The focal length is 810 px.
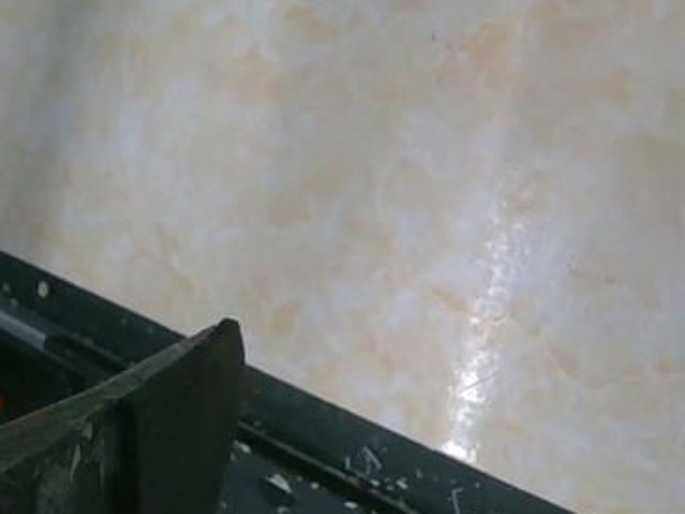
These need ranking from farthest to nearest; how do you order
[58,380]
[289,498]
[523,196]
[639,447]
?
[58,380], [289,498], [523,196], [639,447]

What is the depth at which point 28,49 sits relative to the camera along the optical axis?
57.3 centimetres

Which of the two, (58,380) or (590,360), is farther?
(58,380)

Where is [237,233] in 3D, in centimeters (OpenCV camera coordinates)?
(-5.2, -1.3, 44.0)

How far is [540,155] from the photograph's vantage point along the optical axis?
325 millimetres

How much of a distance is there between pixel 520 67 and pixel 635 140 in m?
0.063

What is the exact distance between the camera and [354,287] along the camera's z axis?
1.272 feet

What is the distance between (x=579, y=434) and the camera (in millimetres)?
311

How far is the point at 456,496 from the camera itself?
1.152ft

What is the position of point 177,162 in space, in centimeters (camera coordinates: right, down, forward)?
(-8.8, -5.3, 47.2)

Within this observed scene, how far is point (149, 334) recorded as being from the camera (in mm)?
487

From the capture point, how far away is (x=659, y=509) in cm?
28.9

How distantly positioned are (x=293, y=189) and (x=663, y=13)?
0.200 meters

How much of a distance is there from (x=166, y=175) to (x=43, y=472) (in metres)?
0.397

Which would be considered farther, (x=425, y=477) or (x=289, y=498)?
(x=289, y=498)

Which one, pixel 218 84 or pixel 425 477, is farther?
pixel 218 84

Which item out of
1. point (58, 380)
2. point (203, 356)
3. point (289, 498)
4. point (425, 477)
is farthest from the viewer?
point (58, 380)

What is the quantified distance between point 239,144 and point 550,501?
0.242 metres

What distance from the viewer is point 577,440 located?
1.022 feet

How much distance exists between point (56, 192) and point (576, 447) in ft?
1.222

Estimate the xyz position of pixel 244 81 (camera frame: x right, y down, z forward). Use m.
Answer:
(-0.049, -0.093, 0.441)

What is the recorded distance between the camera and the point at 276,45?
1.396ft

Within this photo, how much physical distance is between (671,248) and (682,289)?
0.053ft
